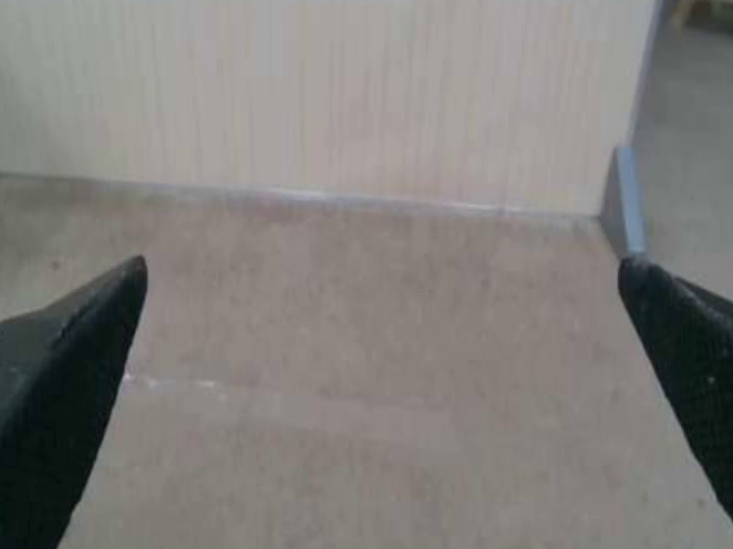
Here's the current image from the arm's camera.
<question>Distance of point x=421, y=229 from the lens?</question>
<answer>About 97.7 centimetres</answer>
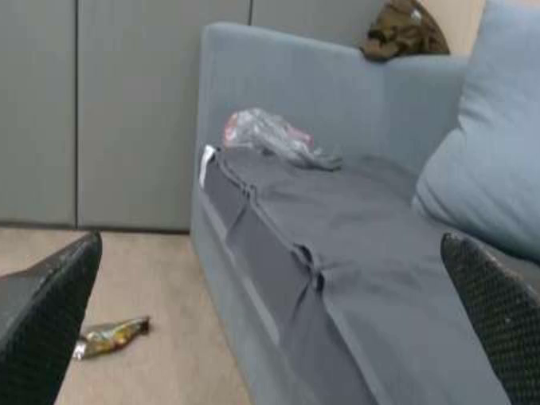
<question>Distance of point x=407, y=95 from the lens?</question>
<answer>About 126.9 centimetres</answer>
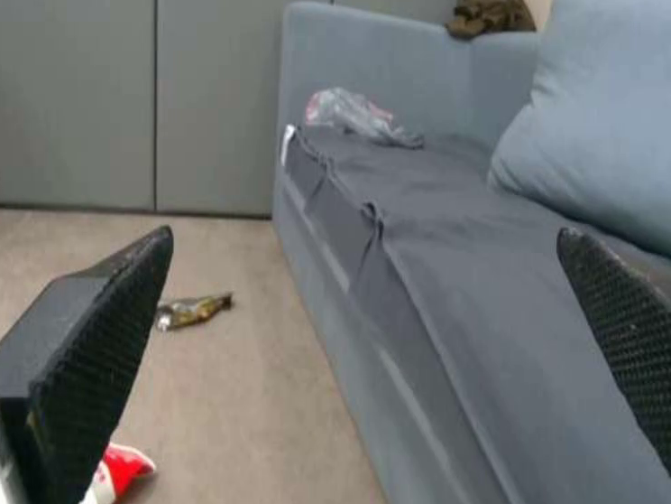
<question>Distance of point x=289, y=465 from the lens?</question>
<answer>About 63.8 centimetres</answer>
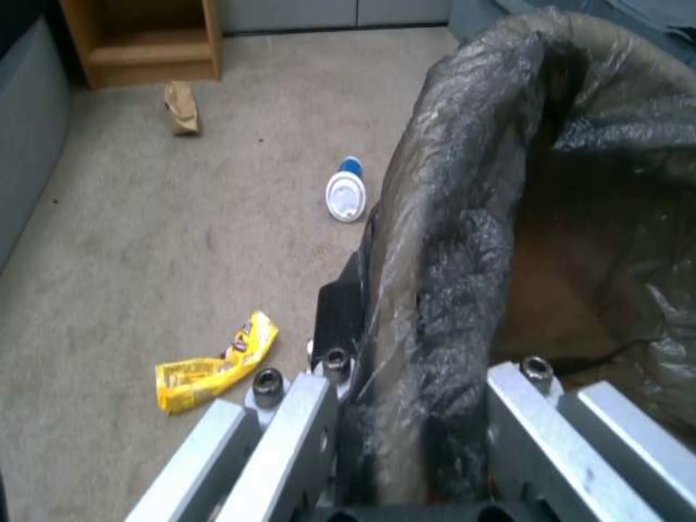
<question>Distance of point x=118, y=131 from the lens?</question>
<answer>About 95.7 centimetres</answer>
